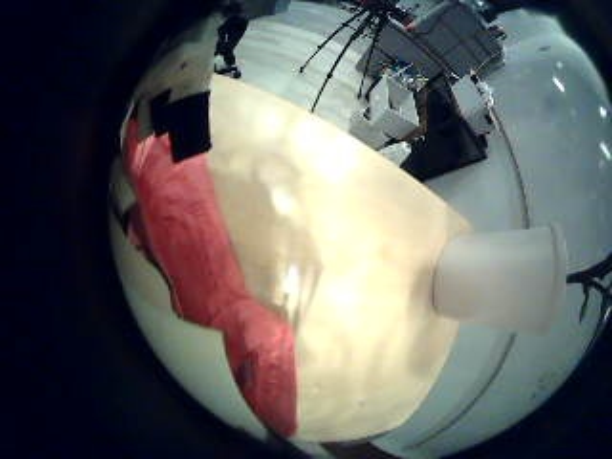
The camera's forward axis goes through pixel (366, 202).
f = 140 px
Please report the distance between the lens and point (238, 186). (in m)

~0.107 m

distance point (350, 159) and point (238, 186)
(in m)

~0.131 m

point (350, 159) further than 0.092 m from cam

yes

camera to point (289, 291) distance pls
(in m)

~0.114 m

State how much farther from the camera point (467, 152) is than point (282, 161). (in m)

~0.733 m

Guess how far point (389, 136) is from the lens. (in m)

~1.021 m

